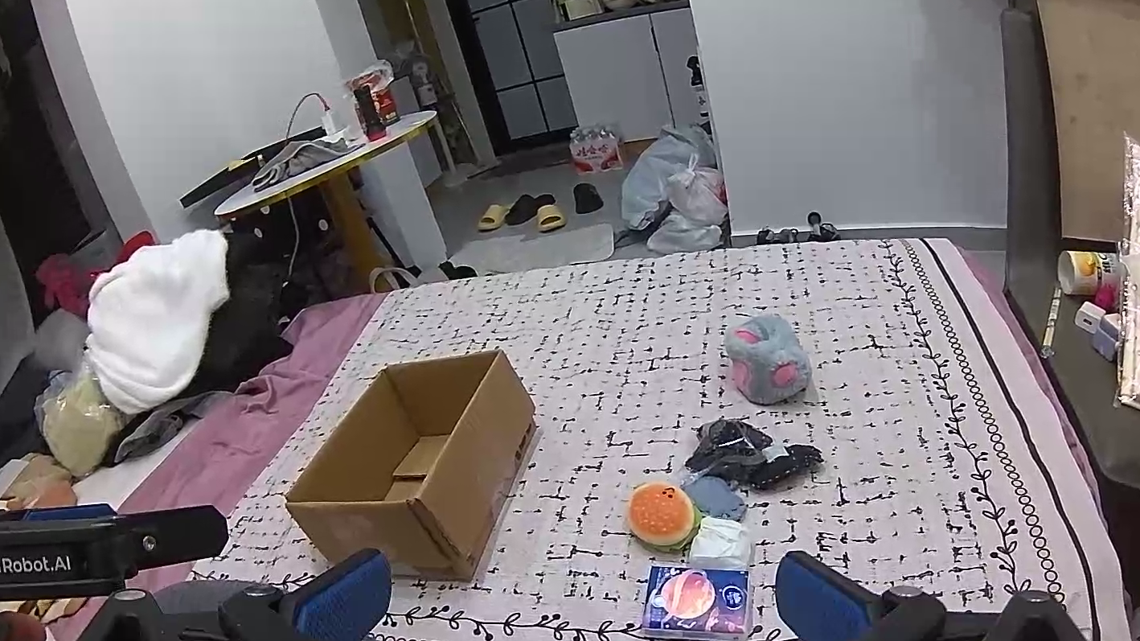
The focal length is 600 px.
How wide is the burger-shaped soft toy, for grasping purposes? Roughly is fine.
2 inches wide.
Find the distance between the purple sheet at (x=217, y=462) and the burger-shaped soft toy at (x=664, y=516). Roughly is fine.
I'd say 26 inches.
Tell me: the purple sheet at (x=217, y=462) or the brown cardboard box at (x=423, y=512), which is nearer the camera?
The brown cardboard box.
